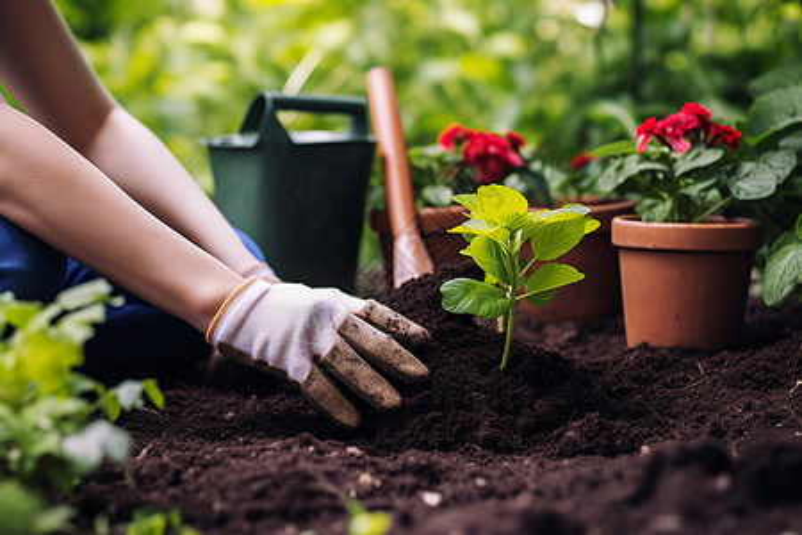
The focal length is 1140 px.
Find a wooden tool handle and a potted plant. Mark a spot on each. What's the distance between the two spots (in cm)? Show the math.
Wooden tool handle: at (396, 179), depth ≈ 130.6 cm
Potted plant: at (531, 181), depth ≈ 129.2 cm
Offset across the image ≈ 15.3 cm
Depth offset = 130.6 - 129.2 = 1.4 cm
Total distance = √(offset across the image² + depth offset²) = √(15.3² + 1.4²) = 15.4 cm
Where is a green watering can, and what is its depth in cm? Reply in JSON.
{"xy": [298, 186], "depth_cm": 135.9}
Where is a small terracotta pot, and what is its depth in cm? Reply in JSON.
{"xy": [685, 280], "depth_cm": 113.1}
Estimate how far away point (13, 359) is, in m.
0.79
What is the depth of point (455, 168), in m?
1.35
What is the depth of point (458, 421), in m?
0.97
